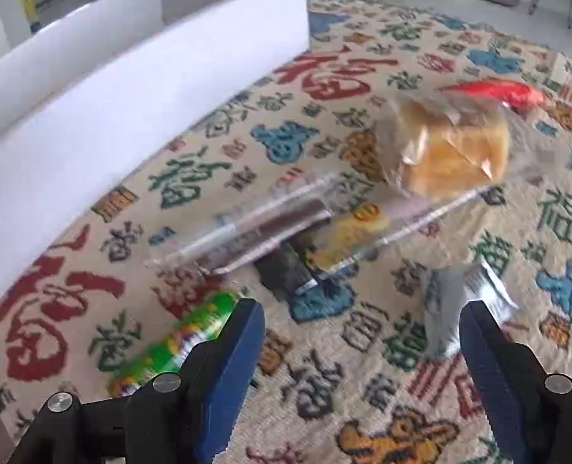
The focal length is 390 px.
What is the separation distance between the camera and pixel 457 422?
16.6 cm

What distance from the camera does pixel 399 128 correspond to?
241mm

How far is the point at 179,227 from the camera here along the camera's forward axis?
279 mm

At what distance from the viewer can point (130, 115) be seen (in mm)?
297

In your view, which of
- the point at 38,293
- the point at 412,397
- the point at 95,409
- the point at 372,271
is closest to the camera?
the point at 95,409

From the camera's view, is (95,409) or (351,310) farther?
(351,310)

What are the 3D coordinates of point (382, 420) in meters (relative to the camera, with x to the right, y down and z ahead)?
(0.044, 0.095, 0.174)

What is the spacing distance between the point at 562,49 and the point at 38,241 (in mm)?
2150

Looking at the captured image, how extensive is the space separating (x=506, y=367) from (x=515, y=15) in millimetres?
2465

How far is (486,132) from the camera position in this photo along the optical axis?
21.0cm

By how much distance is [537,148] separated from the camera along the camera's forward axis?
282mm

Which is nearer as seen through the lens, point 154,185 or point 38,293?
point 38,293

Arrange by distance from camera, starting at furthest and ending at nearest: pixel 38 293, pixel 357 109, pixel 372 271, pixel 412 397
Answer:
pixel 357 109, pixel 38 293, pixel 372 271, pixel 412 397

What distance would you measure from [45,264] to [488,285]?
0.315 meters

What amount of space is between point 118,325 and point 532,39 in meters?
2.131

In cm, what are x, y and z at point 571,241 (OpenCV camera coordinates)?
(19.7, 1.0, 21.7)

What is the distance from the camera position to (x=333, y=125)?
0.331 meters

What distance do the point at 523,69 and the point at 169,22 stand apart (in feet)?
1.770

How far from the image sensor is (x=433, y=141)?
21.5 cm

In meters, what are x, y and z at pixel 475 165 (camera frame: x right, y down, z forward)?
(0.119, -0.042, 0.221)

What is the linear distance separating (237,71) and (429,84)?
201mm

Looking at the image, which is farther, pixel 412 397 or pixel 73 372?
pixel 73 372

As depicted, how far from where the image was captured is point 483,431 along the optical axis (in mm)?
159
